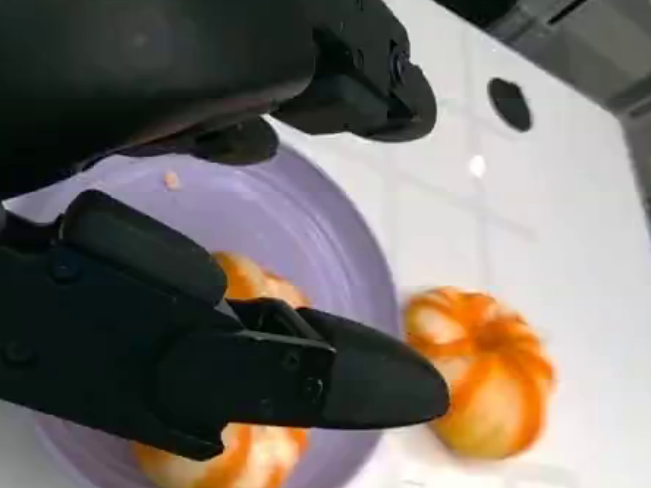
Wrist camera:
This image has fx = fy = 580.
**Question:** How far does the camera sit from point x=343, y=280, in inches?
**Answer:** 12.8in

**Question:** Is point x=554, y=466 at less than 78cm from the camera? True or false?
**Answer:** True

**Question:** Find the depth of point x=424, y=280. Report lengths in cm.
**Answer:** 37.4cm

